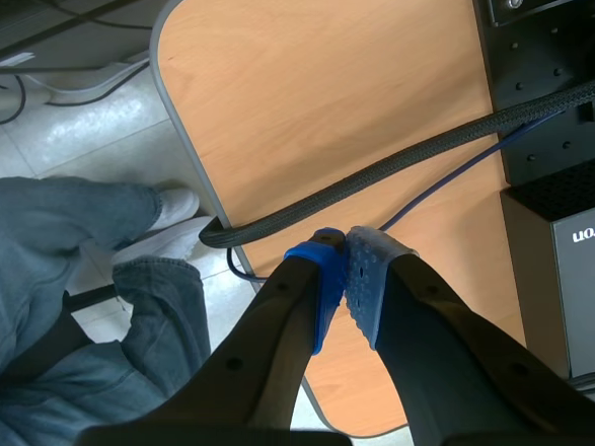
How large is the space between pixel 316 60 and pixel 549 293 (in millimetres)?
257

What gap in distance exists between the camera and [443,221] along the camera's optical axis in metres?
0.348

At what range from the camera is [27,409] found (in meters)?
0.661

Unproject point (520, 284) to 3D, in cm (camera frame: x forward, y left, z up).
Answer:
(36.0, -20.6, -5.7)

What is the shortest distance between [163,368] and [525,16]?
80.6 centimetres

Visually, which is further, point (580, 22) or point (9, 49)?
point (9, 49)

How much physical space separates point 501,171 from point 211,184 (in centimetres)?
24.5

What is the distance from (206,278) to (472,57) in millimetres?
970

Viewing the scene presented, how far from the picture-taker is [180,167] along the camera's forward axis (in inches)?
41.68

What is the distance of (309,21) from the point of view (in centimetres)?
29.0

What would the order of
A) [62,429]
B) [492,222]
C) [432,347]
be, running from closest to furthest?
[432,347] → [492,222] → [62,429]

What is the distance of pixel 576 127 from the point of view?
1.029 feet

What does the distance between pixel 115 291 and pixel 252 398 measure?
115.1 centimetres

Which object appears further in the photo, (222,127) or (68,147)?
(68,147)

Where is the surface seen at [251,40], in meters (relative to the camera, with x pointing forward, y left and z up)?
(0.294, 0.033, 0.134)

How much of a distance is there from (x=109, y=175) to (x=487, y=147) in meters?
0.985

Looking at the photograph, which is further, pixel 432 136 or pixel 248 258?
pixel 248 258

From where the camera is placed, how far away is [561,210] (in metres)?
0.278

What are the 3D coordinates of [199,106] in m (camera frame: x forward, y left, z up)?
(0.312, 0.076, 0.090)

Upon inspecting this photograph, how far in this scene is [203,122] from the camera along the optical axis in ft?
1.038

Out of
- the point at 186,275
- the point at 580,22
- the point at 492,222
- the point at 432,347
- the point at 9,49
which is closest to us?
the point at 432,347

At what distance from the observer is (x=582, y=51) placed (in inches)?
11.54

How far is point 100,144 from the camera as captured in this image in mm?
1031
